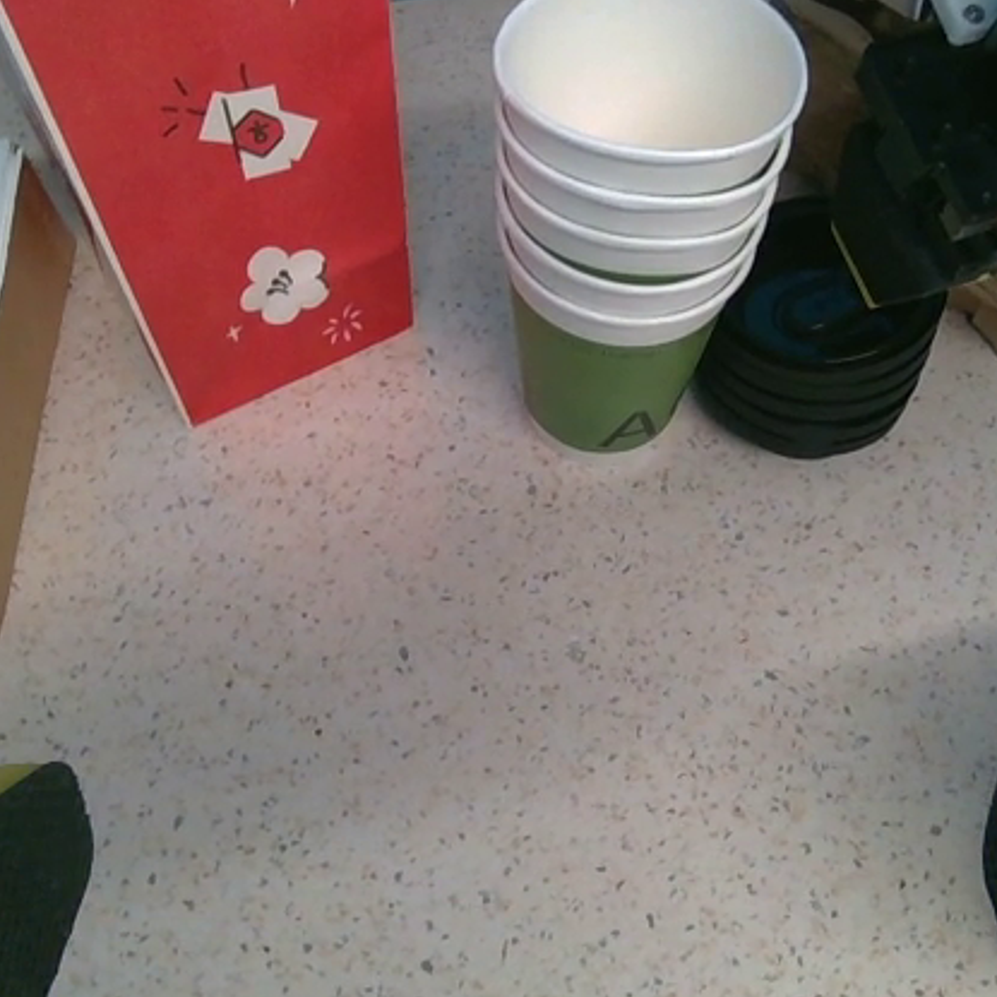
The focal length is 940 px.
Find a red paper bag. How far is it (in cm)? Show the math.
Pixel: (188, 116)
Edges: (61, 163), (390, 5)
Size in pixels = sqrt((390 - 61)^2 + (163 - 5)^2) = 365 px
Real size ≈ 11.2 cm
Distance = focal length * real size / size in pixels = 940 * 11.2 / 365 = 28.8 cm
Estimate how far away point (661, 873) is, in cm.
31.1
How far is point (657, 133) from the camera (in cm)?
29.4
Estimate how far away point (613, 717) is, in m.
0.338
